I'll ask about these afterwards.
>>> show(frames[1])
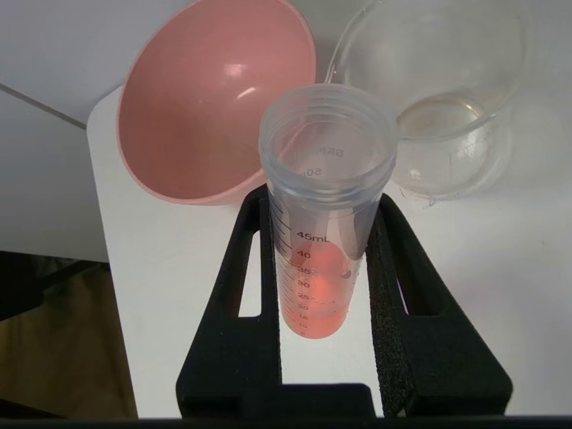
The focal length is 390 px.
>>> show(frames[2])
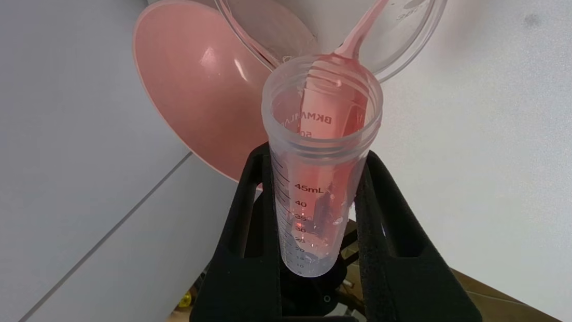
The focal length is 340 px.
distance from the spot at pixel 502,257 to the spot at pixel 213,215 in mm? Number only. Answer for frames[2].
414
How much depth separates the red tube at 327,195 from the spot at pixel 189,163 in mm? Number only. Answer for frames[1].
208
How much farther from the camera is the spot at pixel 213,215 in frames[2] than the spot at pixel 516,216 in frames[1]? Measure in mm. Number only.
335
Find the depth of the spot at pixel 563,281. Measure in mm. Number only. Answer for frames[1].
213
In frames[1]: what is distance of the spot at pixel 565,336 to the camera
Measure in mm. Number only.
208
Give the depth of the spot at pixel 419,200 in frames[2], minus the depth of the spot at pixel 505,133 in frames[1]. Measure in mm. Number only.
60
